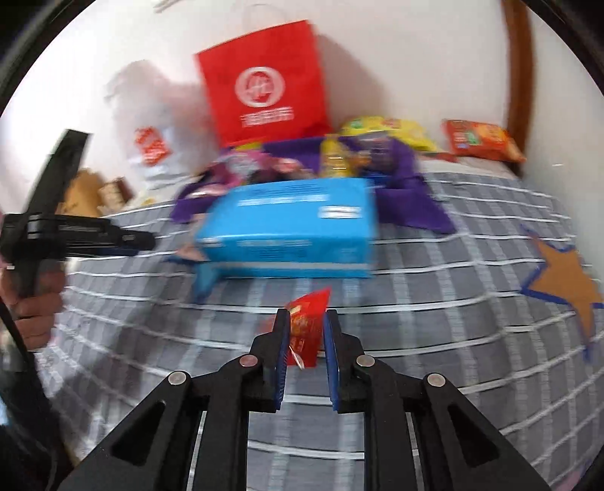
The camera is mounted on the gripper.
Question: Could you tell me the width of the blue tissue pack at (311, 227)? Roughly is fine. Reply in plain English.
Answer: The blue tissue pack at (311, 227) measures 4 inches across.

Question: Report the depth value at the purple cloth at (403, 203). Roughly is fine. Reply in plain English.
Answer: The distance from the camera to the purple cloth at (403, 203) is 9 inches.

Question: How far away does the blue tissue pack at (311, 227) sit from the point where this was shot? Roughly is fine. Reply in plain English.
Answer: The photo places the blue tissue pack at (311, 227) at a depth of 7 inches.

